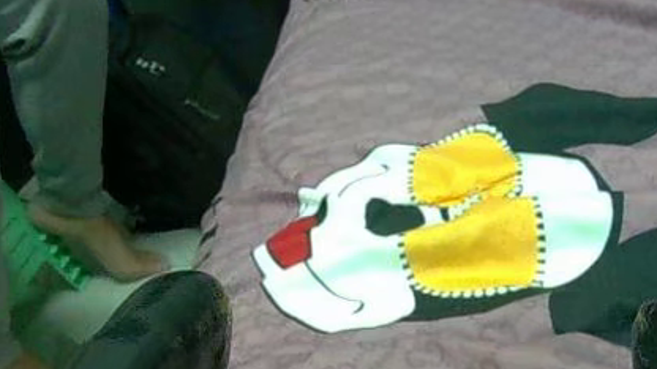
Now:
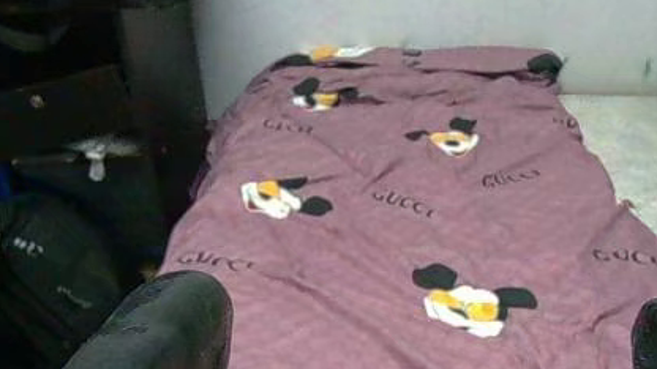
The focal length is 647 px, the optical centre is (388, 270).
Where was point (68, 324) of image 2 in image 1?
[200, 134]
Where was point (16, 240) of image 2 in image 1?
[138, 60]
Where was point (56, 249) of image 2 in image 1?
[177, 68]
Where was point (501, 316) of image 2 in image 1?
out of view
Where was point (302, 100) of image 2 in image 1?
out of view
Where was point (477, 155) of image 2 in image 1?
out of view
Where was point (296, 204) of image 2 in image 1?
out of view
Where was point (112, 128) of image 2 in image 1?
out of view
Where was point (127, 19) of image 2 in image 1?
out of view
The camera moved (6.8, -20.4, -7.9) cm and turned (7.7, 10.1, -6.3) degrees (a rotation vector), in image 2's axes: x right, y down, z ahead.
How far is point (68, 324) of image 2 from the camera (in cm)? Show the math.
Match in image 1: (200, 134)
Lens distortion: small
Without the rotation = (200, 134) rotated by (-7.7, -10.1, 6.3) degrees = (87, 190)
Disparity in y = 190 - 324 = -134 px
Pixels from centre = 190 - 270 = -80 px
Depth = (focal length · move down - pixels from centre · move ahead) / disparity = (647 · (-20.4) - (-80) · (-7.9)) / (-134) = (-13198.8 - 632) / (-134) = -13830.8 / (-134) = 103.2 cm
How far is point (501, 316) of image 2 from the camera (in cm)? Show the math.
Match in image 1: out of view, so can't triangulate
Estimated depth ≈ 68.3 cm
